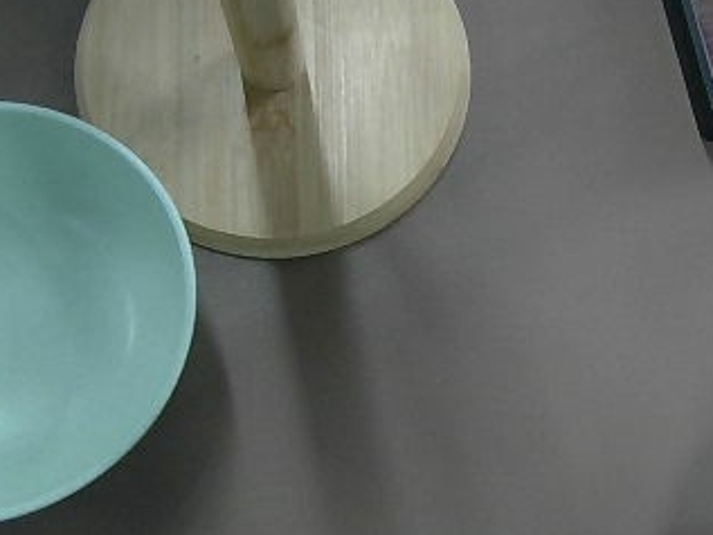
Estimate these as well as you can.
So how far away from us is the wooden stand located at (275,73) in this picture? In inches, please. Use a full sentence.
The range from the camera to the wooden stand located at (275,73) is 15 in.
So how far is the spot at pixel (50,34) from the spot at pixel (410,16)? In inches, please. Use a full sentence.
The distance from the spot at pixel (50,34) to the spot at pixel (410,16) is 5 in.
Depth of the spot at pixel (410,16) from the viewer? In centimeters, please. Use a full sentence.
From the viewpoint of this photo, the spot at pixel (410,16) is 41 cm away.
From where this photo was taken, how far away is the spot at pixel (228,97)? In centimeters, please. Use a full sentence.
The depth of the spot at pixel (228,97) is 40 cm.
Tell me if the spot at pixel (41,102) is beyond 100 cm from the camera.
No.
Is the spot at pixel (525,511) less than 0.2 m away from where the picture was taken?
No.
